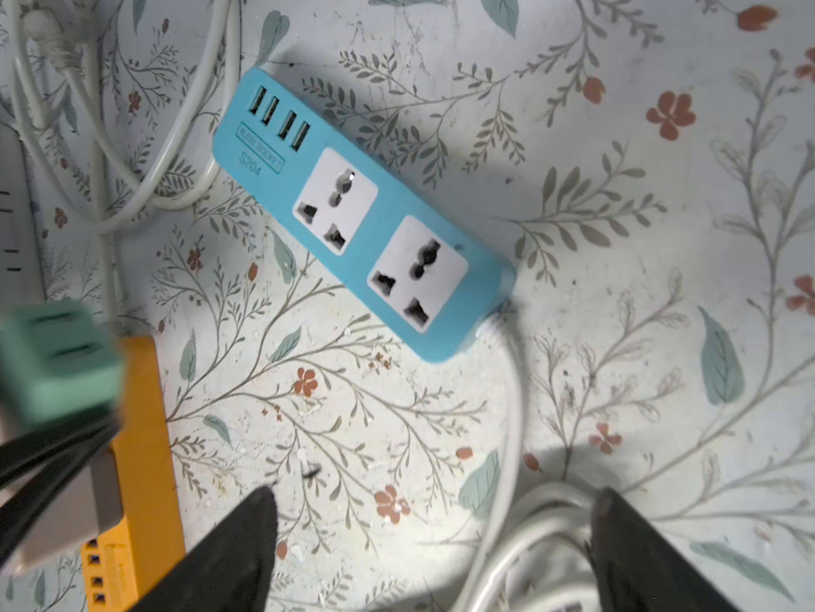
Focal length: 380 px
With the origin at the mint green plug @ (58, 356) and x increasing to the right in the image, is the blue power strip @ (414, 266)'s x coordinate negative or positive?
positive
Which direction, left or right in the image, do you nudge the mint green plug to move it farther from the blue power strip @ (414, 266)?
left
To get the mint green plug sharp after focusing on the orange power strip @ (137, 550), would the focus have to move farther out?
no
